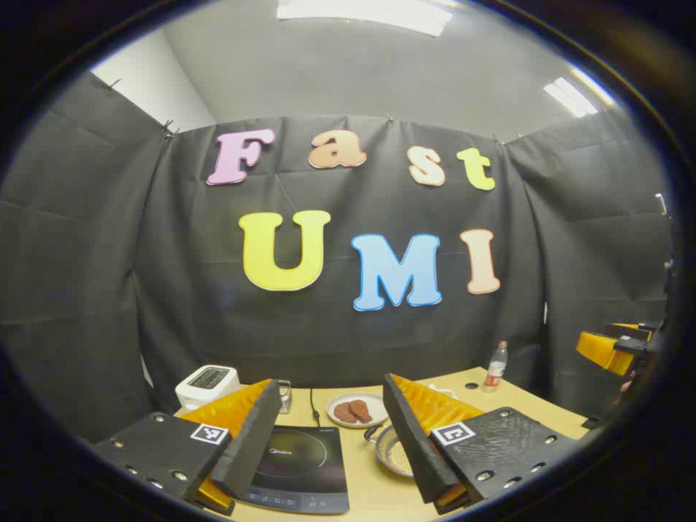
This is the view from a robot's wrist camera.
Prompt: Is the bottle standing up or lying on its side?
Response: The bottle is standing upright.

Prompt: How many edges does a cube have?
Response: A cube has twelve edges.

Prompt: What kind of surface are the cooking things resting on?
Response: They are on a light tan, wood-coloured tabletop.

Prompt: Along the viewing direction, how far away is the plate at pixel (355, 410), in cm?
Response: 58.4

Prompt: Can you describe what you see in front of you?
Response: I see a table with a black cooktop, a pan, a plate of brown food, a bottle and a white appliance on it. Behind it hang dark curtains with large colourful letters spelling 'Fast UMI'. My two gripper fingers, with orange and black parts, reach in from the bottom of the view.

